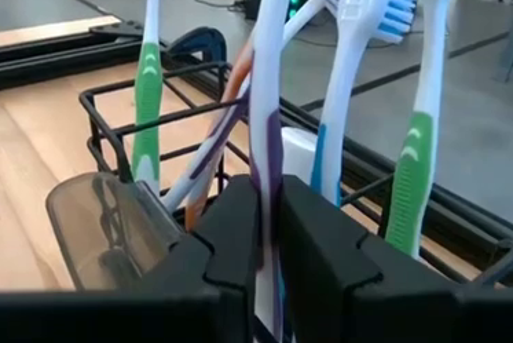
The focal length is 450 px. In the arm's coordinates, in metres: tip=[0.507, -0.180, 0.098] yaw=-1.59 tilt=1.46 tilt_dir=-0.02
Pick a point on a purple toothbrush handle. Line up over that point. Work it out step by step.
Purple toothbrush handle: pixel (271, 150)
Spot straight below the gripper: (270, 194)
Error right in the image ≈ -0.001 m
Error up in the image ≈ -0.004 m
Image right, in the arm's axes = (cos(yaw), sin(yaw)) = (cos(-1.59), sin(-1.59)) = (-0.019, -1.000)
Image up, in the arm's axes = (-sin(yaw), cos(yaw)) = (1.000, -0.019)
Move = error right · image right + error up · image up = -0.001 · (-0.019, -1.000) + (-0.004) · (1.000, -0.019) = (-0.004, 0.001) m
Goal = tip + move = (0.507, -0.180) + (-0.004, 0.001) = (0.503, -0.179) m
Length of the move = √((-0.004)² + 0.001²) = 0.004 m
Lined up to begin with (within 0.02 m)? 0.004 < 0.02, so yes
